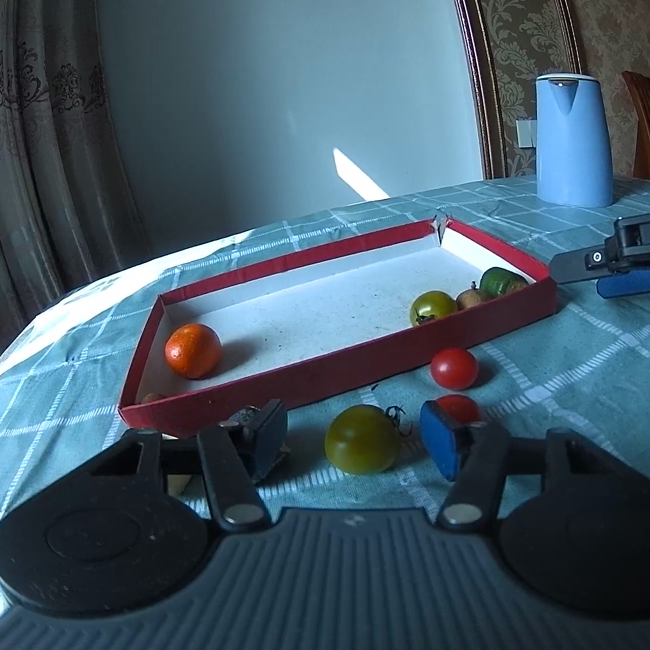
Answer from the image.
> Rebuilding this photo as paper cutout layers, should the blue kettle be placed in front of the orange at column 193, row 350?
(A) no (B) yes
A
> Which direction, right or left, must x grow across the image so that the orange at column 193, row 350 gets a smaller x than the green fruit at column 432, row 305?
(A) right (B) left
A
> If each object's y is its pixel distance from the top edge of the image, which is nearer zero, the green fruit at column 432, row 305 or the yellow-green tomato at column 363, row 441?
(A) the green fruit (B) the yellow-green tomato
A
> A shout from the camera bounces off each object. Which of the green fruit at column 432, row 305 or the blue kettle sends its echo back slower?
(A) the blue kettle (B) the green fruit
A
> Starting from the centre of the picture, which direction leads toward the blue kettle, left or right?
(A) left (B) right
B
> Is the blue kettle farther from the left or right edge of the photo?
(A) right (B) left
B
